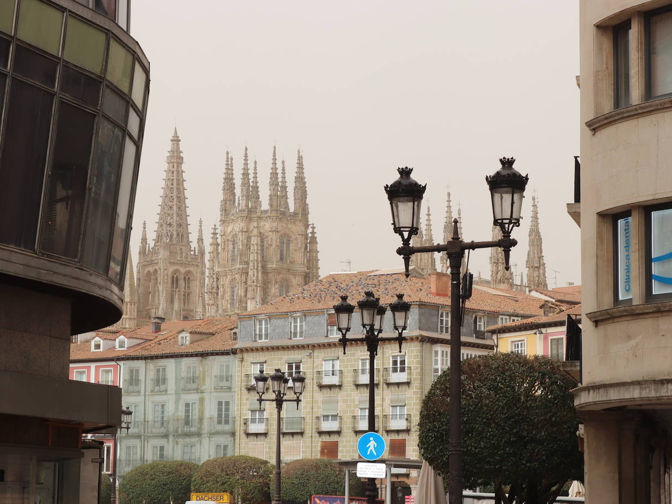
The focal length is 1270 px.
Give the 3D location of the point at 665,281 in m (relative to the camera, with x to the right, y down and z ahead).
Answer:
(4.52, 0.40, 17.34)

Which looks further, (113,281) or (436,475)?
(436,475)

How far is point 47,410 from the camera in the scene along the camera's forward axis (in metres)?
16.3

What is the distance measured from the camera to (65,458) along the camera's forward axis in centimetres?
1798

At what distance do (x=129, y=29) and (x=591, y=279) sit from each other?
8087mm

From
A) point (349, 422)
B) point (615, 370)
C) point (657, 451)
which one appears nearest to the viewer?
point (615, 370)

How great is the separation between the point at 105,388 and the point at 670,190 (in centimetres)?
833

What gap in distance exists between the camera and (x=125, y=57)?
1796 centimetres

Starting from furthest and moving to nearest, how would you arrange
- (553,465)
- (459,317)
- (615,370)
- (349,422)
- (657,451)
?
1. (349,422)
2. (553,465)
3. (657,451)
4. (615,370)
5. (459,317)

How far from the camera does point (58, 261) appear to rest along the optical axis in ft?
54.5

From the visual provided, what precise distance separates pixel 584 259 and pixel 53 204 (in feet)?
25.5

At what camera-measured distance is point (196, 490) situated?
7315 centimetres

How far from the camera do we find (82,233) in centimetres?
1712

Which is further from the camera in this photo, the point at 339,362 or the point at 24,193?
the point at 339,362

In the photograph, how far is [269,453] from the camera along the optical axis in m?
77.6

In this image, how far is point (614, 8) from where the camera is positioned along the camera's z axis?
18.5 m

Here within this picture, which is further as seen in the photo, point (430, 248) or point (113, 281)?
point (113, 281)

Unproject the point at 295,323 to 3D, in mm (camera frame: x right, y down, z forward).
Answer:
(-2531, 4525, 79821)

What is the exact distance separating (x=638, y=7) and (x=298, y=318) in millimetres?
62472

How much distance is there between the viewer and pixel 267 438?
77.8 metres

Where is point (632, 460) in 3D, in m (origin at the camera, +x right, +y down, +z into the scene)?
(4.51, 3.18, 19.28)

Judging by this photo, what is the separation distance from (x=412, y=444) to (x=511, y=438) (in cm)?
4047

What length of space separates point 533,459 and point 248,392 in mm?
50748
